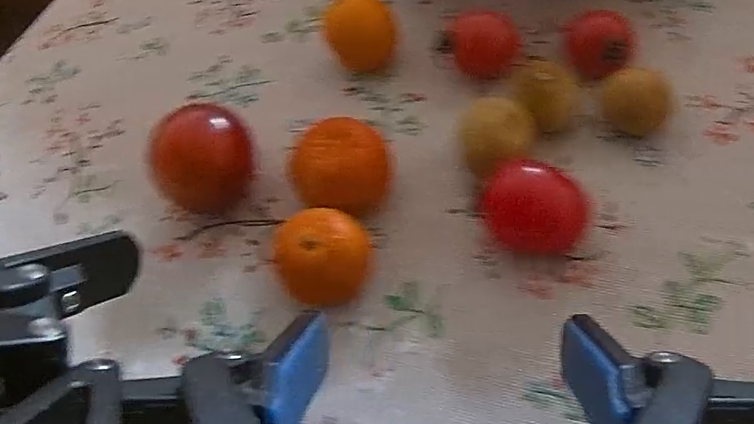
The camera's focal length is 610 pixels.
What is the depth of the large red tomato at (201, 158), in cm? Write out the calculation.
Actual size ≈ 4.1 cm
Edges: (201, 102), (201, 215)
Apparent size = 215 - 102 = 113 px
Distance = focal length · actual size / apparent size = 610 · 4.1 / 113 = 22.1 cm
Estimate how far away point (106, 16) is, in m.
0.33
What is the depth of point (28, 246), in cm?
22.9
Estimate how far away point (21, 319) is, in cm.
9.5
